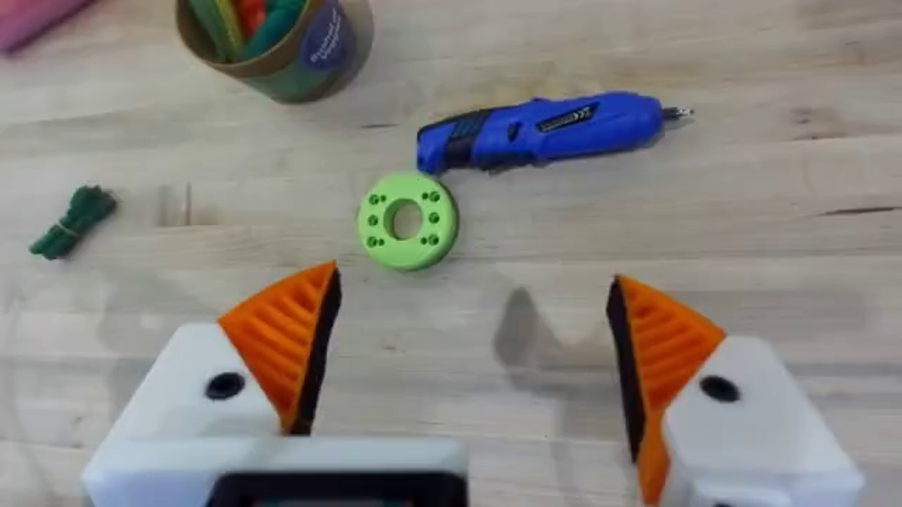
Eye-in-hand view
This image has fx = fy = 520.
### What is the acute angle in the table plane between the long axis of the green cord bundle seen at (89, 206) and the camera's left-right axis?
49 deg

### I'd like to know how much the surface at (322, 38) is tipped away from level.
85 deg

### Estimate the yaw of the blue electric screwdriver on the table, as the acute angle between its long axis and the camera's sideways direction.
3 deg

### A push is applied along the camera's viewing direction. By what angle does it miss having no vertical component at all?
73 deg

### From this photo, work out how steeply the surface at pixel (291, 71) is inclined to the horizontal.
84 deg

